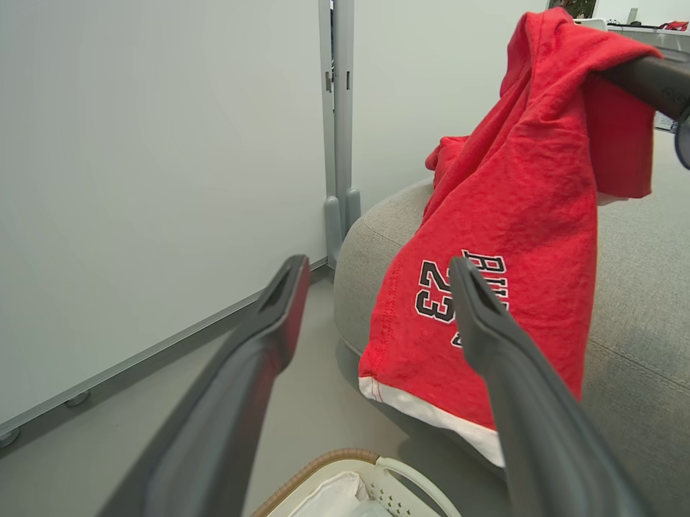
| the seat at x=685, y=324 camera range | 0.302 metres |
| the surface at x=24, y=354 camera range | 0.509 metres |
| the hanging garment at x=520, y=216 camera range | 0.220 metres |
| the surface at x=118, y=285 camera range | 0.565 metres |
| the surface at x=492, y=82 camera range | 1.090 metres |
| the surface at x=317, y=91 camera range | 0.673 metres |
